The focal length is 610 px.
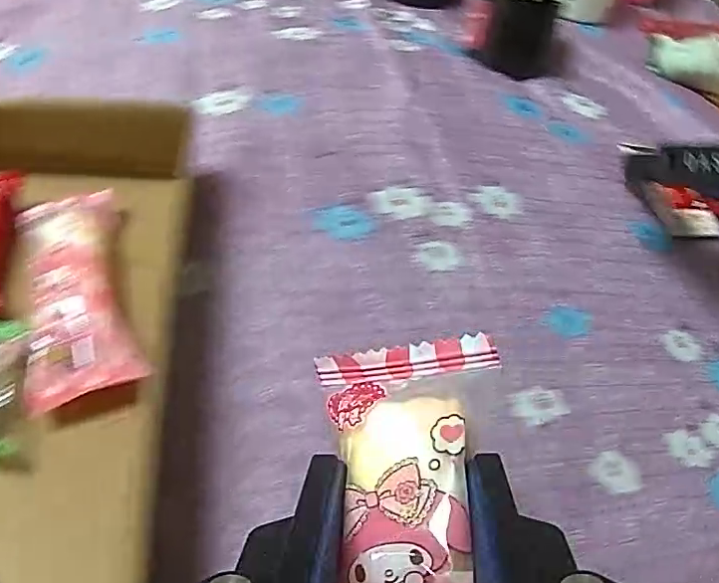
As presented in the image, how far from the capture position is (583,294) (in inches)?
10.26

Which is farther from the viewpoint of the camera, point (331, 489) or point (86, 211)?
point (86, 211)

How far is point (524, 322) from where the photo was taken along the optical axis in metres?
0.244

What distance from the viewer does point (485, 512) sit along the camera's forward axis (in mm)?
97

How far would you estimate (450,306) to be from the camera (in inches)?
9.60

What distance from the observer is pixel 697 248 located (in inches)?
11.81

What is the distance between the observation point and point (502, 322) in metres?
0.242

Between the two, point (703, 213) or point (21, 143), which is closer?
point (21, 143)

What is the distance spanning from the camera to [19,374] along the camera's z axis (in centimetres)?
17.8

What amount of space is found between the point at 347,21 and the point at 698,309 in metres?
0.289

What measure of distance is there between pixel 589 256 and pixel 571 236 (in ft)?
0.045

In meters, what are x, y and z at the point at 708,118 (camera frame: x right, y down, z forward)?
(0.256, -0.132, 0.391)

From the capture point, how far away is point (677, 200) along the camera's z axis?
0.315 meters

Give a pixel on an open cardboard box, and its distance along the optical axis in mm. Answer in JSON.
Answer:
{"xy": [15, 127], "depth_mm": 234}

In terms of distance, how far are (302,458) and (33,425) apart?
0.294 feet

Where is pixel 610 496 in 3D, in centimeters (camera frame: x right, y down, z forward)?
(8.9, 7.3, 19.7)

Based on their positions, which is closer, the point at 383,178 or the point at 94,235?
the point at 94,235

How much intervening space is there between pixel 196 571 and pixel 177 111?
0.176m
